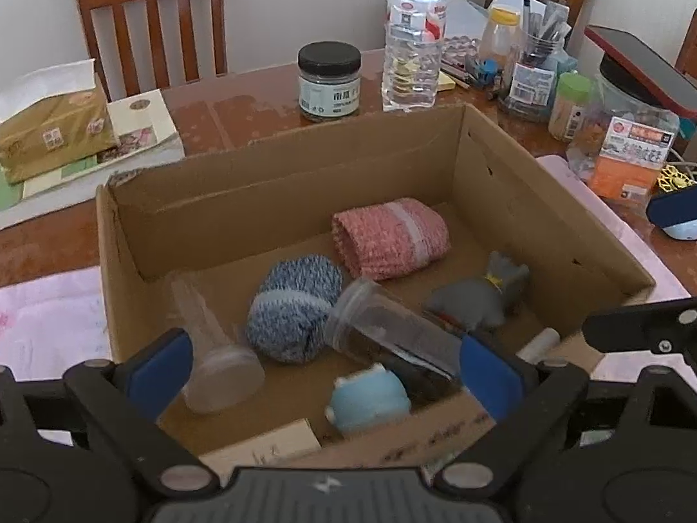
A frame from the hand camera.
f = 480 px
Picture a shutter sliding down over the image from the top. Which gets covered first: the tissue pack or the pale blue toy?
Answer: the tissue pack
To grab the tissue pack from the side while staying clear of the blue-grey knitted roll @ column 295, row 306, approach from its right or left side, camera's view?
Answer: left
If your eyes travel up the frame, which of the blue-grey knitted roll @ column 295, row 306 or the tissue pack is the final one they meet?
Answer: the tissue pack
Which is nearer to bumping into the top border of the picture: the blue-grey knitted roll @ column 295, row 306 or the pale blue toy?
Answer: the blue-grey knitted roll
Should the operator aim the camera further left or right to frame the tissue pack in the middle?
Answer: left
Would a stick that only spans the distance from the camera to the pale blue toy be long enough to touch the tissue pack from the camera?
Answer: no
